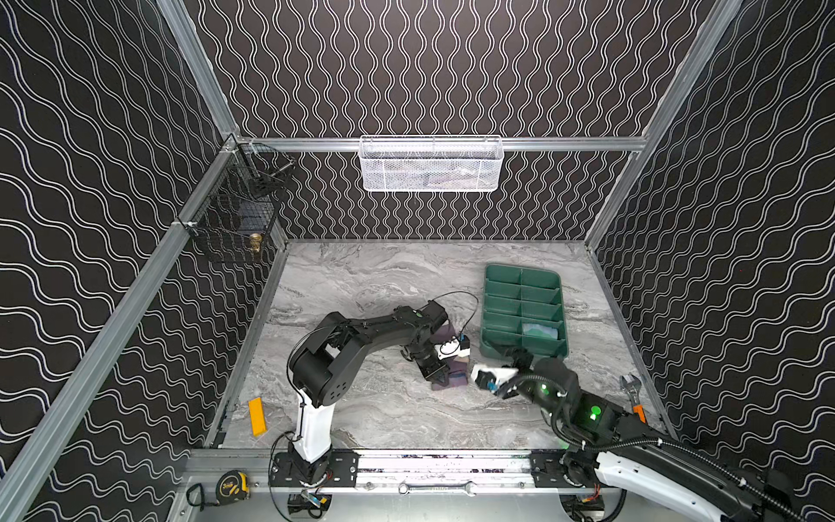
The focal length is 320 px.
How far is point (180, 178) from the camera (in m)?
0.742
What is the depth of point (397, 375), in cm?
90.8
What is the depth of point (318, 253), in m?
1.194
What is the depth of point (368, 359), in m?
0.931
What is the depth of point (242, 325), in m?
1.012
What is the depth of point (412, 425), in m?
0.827
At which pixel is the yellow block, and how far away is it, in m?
(257, 408), 0.850 m
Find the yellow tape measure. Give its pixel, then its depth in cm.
(233, 485), 71.1 cm
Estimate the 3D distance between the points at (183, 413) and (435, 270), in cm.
79.7
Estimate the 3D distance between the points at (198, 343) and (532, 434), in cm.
86.7
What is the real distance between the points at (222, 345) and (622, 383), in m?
1.118
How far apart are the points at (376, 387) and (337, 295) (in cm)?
34.8
